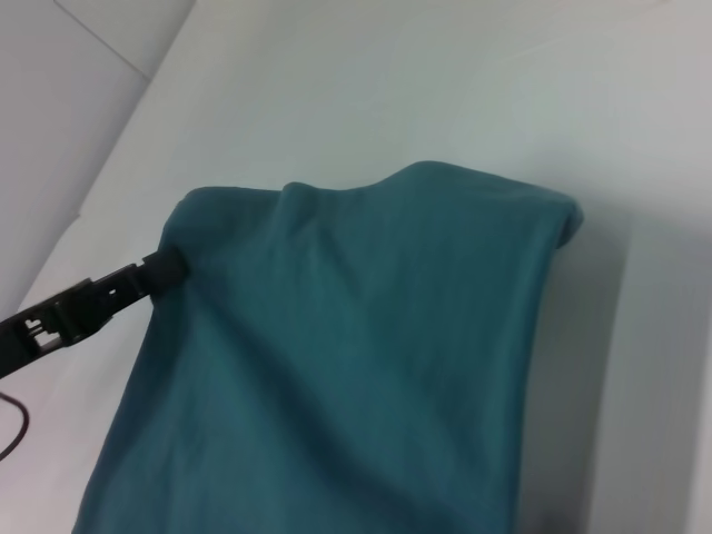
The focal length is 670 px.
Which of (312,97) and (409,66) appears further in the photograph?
(312,97)

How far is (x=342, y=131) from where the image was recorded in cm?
47.5

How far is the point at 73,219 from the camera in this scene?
2.733 ft

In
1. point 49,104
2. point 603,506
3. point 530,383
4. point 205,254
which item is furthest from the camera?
point 49,104

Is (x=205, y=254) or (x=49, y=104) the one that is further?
(x=49, y=104)

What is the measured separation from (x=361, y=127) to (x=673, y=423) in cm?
30.1

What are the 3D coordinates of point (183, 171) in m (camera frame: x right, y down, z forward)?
(-0.171, -0.094, 0.647)

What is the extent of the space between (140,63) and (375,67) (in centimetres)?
52.9

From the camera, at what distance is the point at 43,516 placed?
1.556 feet

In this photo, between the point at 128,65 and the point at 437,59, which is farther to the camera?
the point at 128,65

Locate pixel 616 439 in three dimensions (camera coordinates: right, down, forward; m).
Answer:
(0.084, 0.056, 0.226)

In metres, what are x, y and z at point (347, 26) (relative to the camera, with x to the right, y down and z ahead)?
(-0.012, -0.204, 0.567)

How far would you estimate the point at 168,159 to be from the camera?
0.692m

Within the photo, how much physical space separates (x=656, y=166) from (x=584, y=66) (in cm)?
8.8

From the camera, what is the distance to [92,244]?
71.0 cm

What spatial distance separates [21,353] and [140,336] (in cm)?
22.1

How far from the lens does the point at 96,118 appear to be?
0.861 meters

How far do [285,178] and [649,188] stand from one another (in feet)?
0.929

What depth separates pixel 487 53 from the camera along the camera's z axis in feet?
1.327

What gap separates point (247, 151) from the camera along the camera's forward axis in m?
0.569

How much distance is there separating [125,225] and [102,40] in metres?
0.327

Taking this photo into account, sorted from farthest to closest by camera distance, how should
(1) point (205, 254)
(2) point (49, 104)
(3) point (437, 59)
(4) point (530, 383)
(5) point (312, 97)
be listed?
1. (2) point (49, 104)
2. (5) point (312, 97)
3. (3) point (437, 59)
4. (1) point (205, 254)
5. (4) point (530, 383)

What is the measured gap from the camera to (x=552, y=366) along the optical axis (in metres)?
0.257
